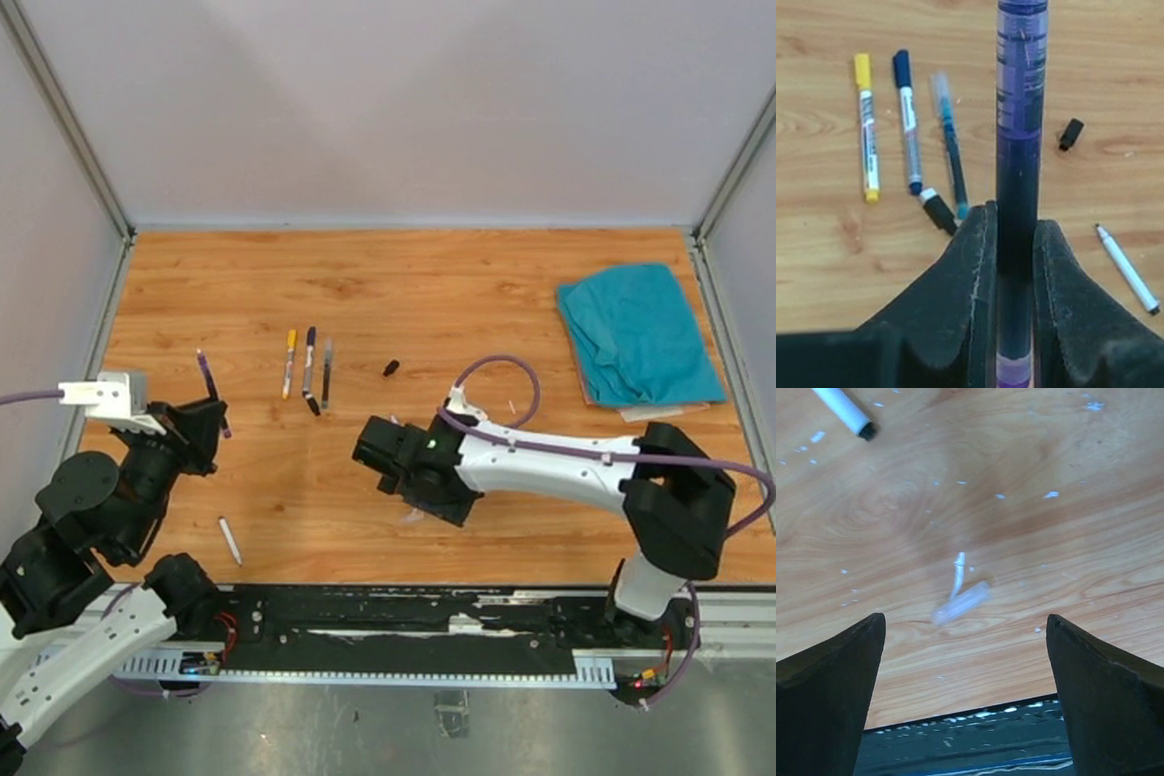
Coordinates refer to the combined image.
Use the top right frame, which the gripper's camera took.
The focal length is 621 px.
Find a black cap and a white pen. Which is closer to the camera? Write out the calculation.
Black cap: at (1069, 137), depth ≈ 55.2 cm
White pen: at (1125, 268), depth ≈ 49.9 cm
Compare the depths: 49.9 < 55.2
Answer: white pen
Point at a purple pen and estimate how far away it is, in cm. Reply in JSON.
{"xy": [1014, 81], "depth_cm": 11.6}
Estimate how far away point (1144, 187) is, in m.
0.562
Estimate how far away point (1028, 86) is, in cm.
11.6
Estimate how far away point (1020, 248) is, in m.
0.117
